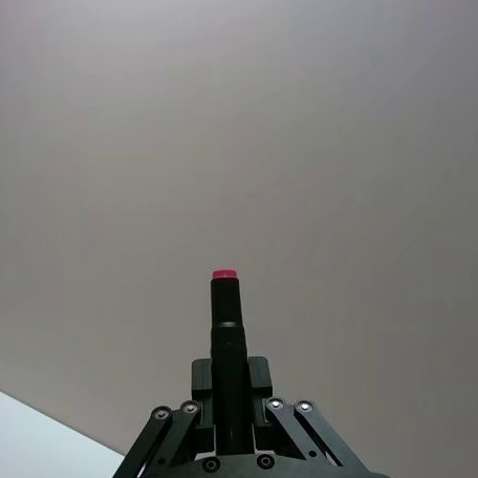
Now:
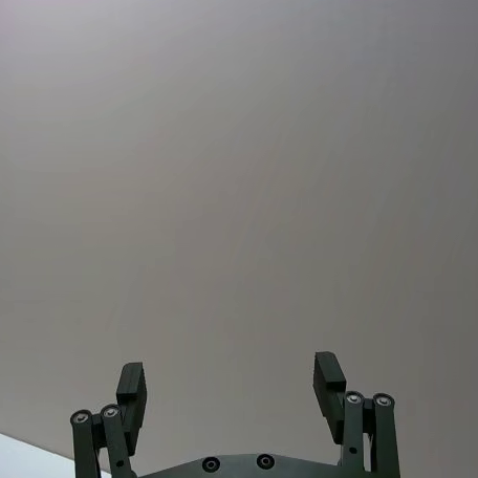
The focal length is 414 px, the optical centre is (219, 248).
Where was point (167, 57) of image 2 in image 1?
[220, 61]
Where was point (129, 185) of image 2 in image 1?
[165, 174]
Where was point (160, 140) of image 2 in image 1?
[202, 138]
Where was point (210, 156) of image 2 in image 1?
[246, 159]
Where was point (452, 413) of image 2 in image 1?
[439, 431]
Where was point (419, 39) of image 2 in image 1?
[459, 79]
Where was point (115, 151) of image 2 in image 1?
[157, 141]
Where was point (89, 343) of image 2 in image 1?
[103, 318]
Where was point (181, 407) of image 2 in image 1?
[182, 390]
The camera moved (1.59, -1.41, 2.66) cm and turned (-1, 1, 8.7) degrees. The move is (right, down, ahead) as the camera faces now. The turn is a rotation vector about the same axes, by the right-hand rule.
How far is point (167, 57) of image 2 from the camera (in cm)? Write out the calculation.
Same point in image 1: (220, 61)
Lens distortion: small
Without the rotation = (220, 61) rotated by (1, -1, -8.7) degrees = (184, 55)
Shift in x = 184 − 167 = 17 px
Pixels from centre = 184 − 219 = -35 px
Depth = (focal length × move right − pixels from centre × move ahead) ÷ shift = (414 × 1.59 − (-35) × 2.66) ÷ 17 = (658.26 − (-93.1)) ÷ 17 = 751.36 ÷ 17 = 44.2 cm
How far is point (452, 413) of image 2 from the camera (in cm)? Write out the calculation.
Same point in image 1: (439, 431)
Lens distortion: small
Without the rotation = (439, 431) rotated by (1, -1, -8.7) degrees = (452, 387)
Shift in y = 387 − 413 = -26 px
Pixels from centre = 387 − 248 = 139 px
Depth = (focal length × move down − pixels from centre × move ahead) ÷ shift = (414 × (-1.41) − 139 × 2.66) ÷ (-26) = (-583.74 − 369.74) ÷ (-26) = -953.48 ÷ (-26) = 36.7 cm
